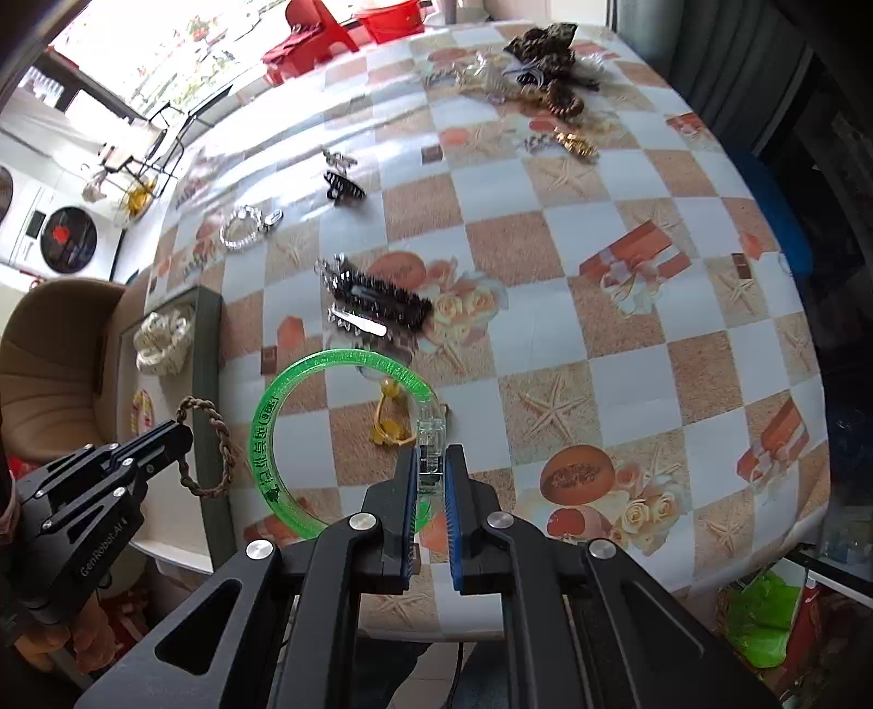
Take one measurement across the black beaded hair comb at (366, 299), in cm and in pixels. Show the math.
Physical size ≈ 3.0 cm
Edge pixels: (360, 312), (378, 278)
Size in the image = √((378 - 360)² + (312 - 278)²) = 38 px
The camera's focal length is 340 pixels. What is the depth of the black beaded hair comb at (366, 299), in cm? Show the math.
Depth = focal length × physical size / size in the image = 340 × 3.0 / 38 = 26.8 cm
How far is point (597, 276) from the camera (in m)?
0.22
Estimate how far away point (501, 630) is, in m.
0.19
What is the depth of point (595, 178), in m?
0.23
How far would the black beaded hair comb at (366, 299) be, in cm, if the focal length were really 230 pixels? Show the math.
Depth = focal length × physical size / size in the image = 230 × 3.0 / 38 = 18.2 cm
